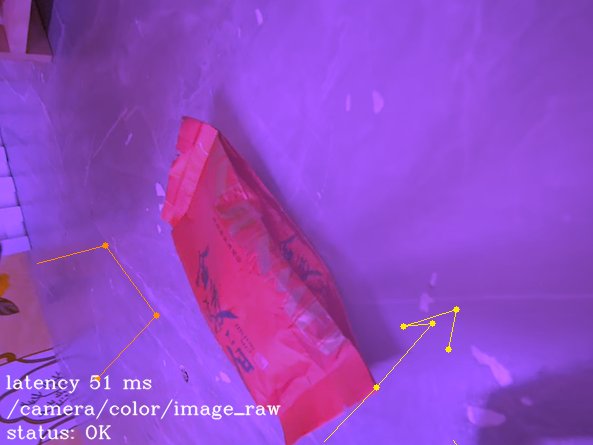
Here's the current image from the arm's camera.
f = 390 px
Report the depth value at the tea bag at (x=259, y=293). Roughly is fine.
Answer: 5 inches
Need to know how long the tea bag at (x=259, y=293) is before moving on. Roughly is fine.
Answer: 4 inches
